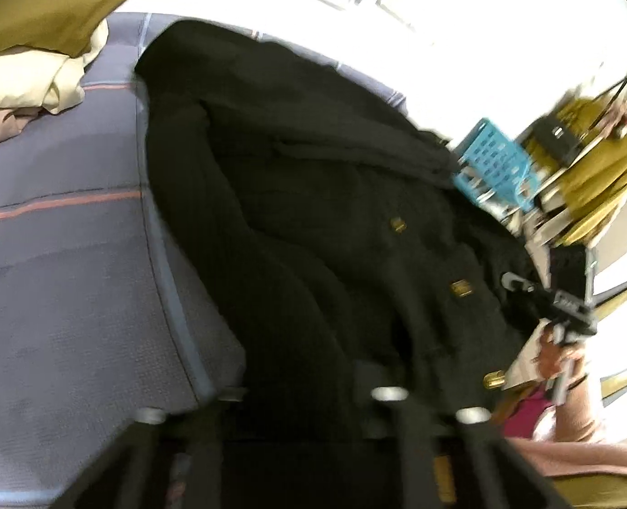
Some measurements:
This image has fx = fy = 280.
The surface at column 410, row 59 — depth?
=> 49.4 centimeters
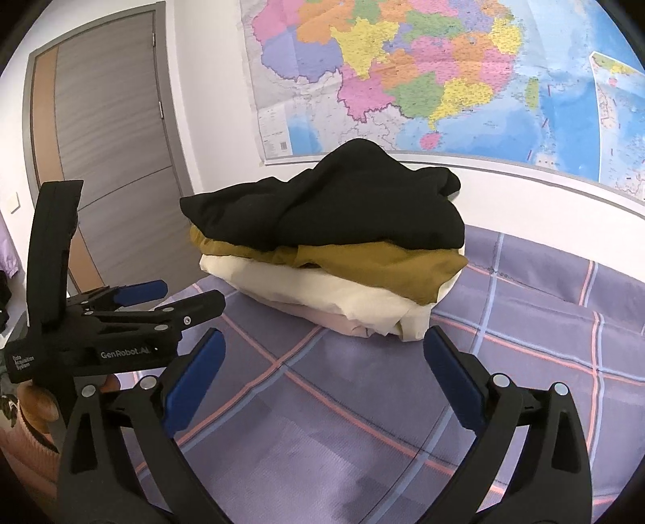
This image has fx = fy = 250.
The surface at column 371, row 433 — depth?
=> 16.8 centimeters
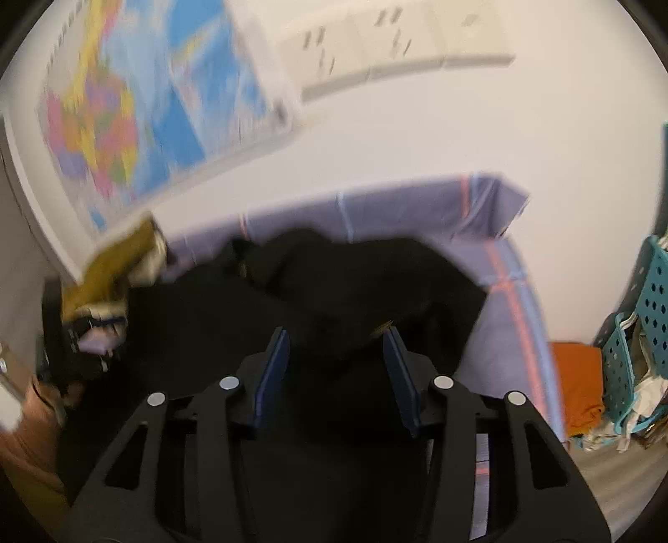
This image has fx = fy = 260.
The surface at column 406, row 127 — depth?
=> 26.8 centimeters
